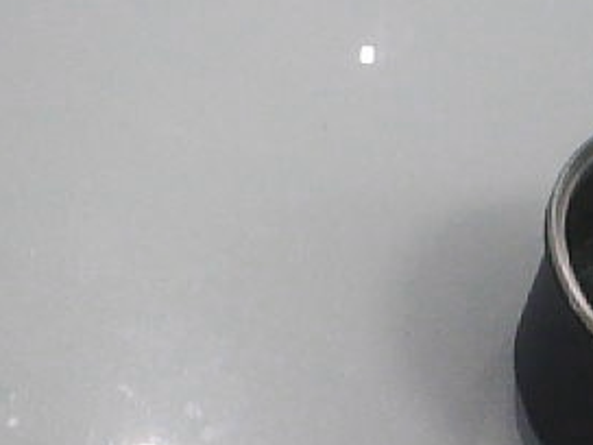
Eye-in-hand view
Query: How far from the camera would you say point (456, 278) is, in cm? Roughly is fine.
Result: 48 centimeters
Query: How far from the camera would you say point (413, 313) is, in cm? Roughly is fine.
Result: 47 centimeters
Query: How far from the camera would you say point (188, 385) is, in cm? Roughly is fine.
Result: 43 centimeters
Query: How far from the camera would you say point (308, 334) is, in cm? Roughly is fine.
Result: 45 centimeters
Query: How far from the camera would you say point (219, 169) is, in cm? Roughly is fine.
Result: 52 centimeters
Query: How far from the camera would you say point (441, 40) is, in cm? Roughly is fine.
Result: 60 centimeters
